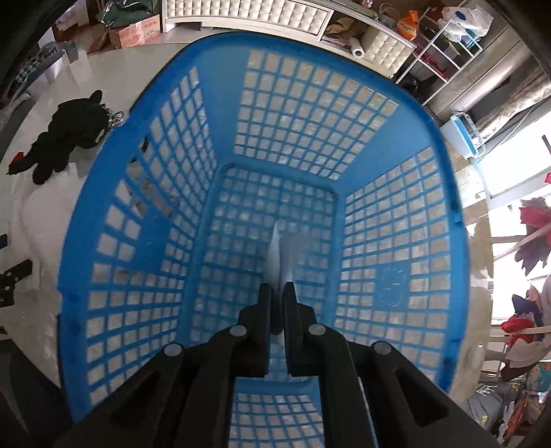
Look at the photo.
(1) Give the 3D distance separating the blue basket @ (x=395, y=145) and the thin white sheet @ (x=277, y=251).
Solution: About 0.122 m
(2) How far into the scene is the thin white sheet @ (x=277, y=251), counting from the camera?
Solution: About 0.145 m
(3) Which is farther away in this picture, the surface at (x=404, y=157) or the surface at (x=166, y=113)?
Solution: The surface at (x=404, y=157)
